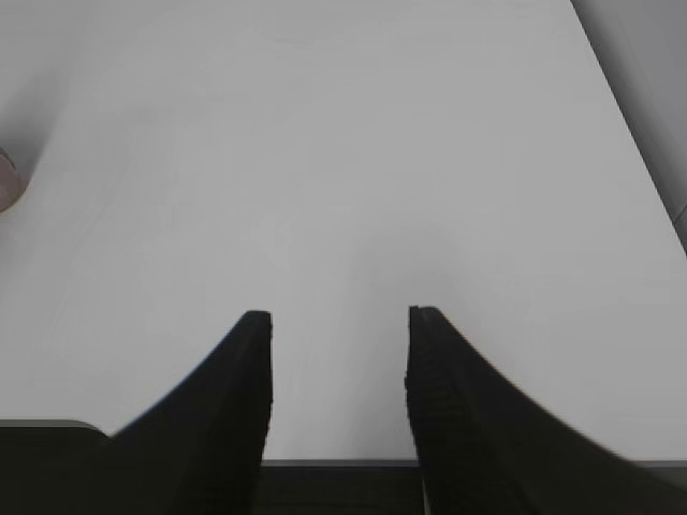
please estimate depth for the spot at pixel x=151, y=159
=> around 18.7 inches
How far would I have to move to get from the spot at pixel x=461, y=398 to the spot at pixel x=151, y=159 in a straight line?
=> around 17.7 inches
Give an estimate of the distance between the spot at pixel x=10, y=379 and the spot at pixel x=181, y=449.
=> around 14.4 inches
